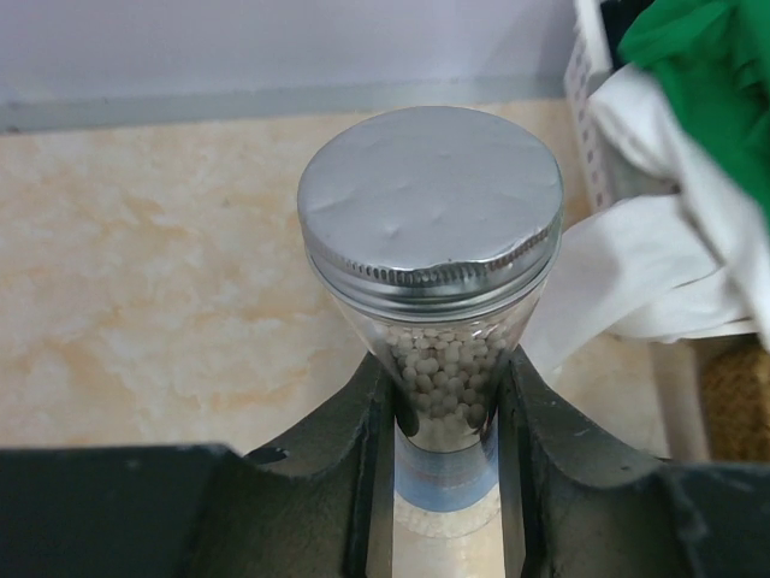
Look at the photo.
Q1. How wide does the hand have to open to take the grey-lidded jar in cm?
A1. 4.6

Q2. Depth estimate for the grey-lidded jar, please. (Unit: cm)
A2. 9.8

